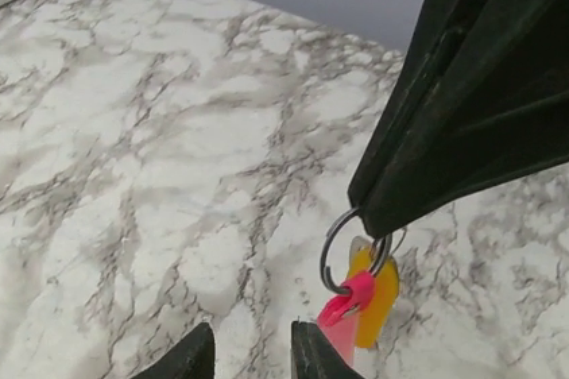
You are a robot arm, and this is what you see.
Operator: Lateral offset, tool tip to the yellow tag? Tell me briefly.
Robot: That's 4.1 cm to the right.
Operator: Given the gripper's current pointing direction, how far ahead of the fingertips is the yellow tag? Tell me briefly.
Robot: 2.4 cm.
